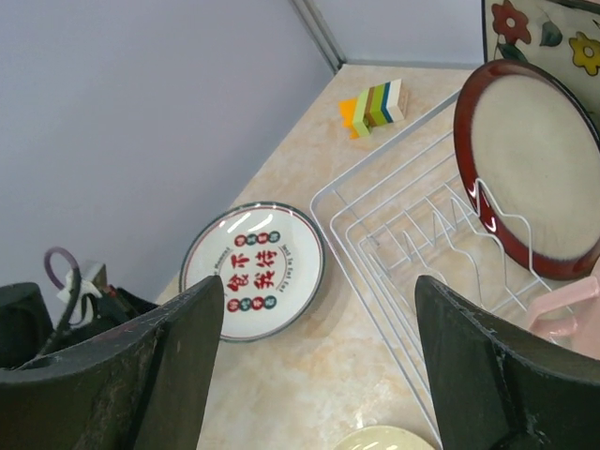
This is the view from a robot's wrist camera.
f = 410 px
To set a cup down as far from the dark-red-rimmed plate seen at (531,150) as possible, which side of the image should it go on, left or right?
Answer:
Left
Which thirds line would the dish rack seen at (393,211) have to cross the centre of the frame to reach: right or left?
Answer:
Left
Would a gripper starting at the left edge of the image have more or less risk of hitting the dark-red-rimmed plate seen at (531,150) than one at the right edge?
Answer:
Less
Suppose the image is mirrored across its horizontal midline. Is the dish rack seen at (393,211) then right or left of centre?
Answer:
Right
